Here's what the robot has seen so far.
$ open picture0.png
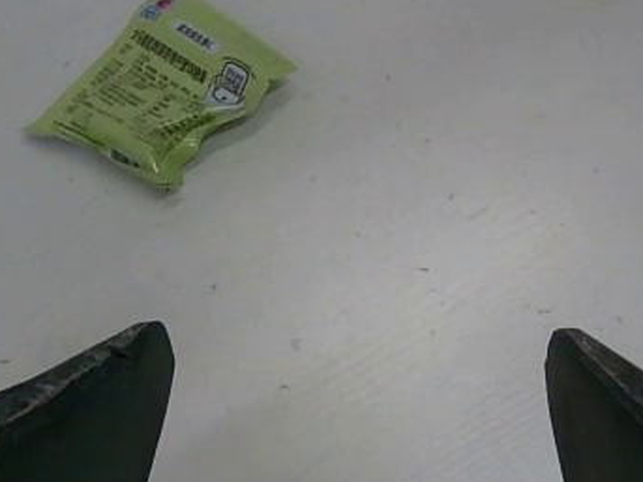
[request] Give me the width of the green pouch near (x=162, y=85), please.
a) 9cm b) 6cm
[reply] a) 9cm
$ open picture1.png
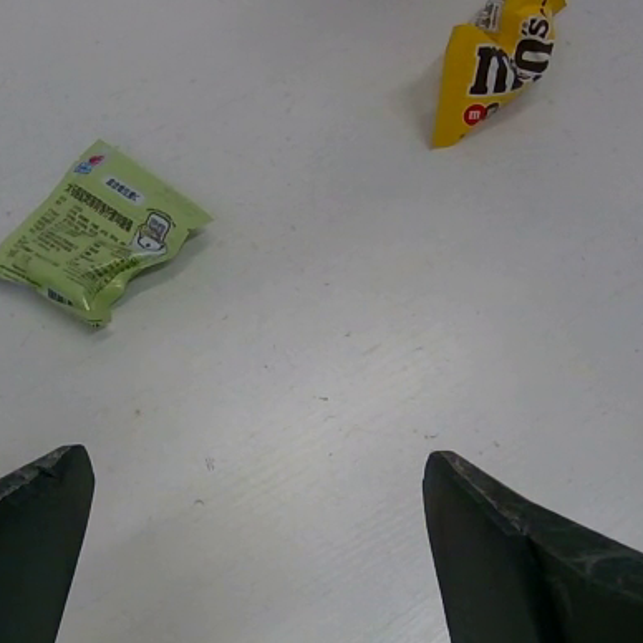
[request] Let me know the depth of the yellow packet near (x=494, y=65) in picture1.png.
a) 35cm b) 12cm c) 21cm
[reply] a) 35cm
